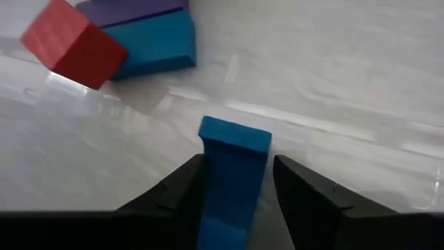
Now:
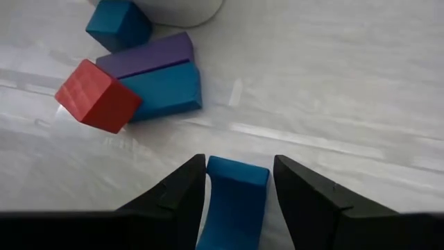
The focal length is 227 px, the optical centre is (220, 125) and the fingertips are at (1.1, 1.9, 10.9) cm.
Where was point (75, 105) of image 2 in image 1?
[44, 51]
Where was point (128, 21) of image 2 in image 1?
out of view
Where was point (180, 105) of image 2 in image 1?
[171, 60]
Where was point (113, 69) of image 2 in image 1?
[95, 16]
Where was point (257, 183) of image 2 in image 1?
[256, 149]
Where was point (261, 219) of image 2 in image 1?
[259, 188]
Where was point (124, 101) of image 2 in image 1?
[105, 51]
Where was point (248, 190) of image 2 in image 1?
[246, 157]
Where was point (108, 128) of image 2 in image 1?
[87, 82]
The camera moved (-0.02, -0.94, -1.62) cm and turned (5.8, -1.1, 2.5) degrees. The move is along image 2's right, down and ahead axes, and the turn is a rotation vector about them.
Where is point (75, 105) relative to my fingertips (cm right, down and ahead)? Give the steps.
Match in image 1: (44, 51)
Lens distortion: small
With the camera's turn undone = (44, 51) rotated by (-5.8, 1.1, -2.5) degrees = (53, 84)
Shift in x = 53 − 75 = -22 px
Pixels from centre = 53 − 220 = -167 px
Depth = (focal length × move right − pixels from centre × move ahead) ÷ shift = (227 × (-0.02) − (-167) × (-1.62)) ÷ (-22) = (-4.54 − 270.54) ÷ (-22) = -275.08 ÷ (-22) = 12.5 cm
Right of the camera = (x − centre x) × depth ÷ focal length = (75 − 220) × 12.5 ÷ 227 = -8.0 cm
Down from the camera = (y − centre y) × depth ÷ focal length = (105 − 125) × 12.5 ÷ 227 = -1.1 cm
From the fingertips = (right, down, depth) − fingertips = (-8.0, -1.1, 12.5) − (1.1, 1.9, 10.9) = (-9.1, -3.0, 1.6) cm
Between the fingers? no
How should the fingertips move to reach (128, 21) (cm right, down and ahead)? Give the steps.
Match in image 1: out of view, so can't triangulate
Depth by eye ≈ 16.3 cm
Right of the camera = (x − centre x) × depth ÷ focal length = (128 − 220) × 16.3 ÷ 227 = -6.6 cm
Down from the camera = (y − centre y) × depth ÷ focal length = (21 − 125) × 16.3 ÷ 227 = -7.5 cm
From the fingertips = (right, down, depth) − fingertips = (-6.6, -7.5, 16.3) − (1.1, 1.9, 10.9) = (-7.7, -9.4, 5.4) cm
Between the fingers? no
